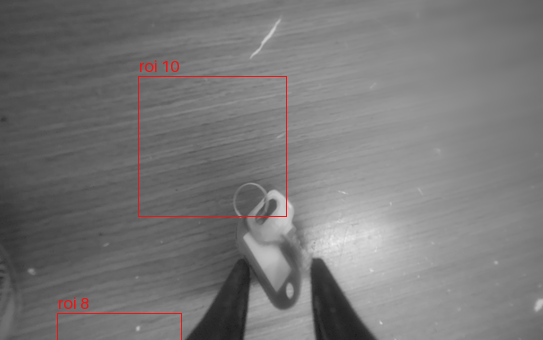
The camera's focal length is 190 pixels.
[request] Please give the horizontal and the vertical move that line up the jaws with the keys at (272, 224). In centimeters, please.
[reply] left by 0.2; up by 1.8
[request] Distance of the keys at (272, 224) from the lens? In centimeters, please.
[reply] 9.7
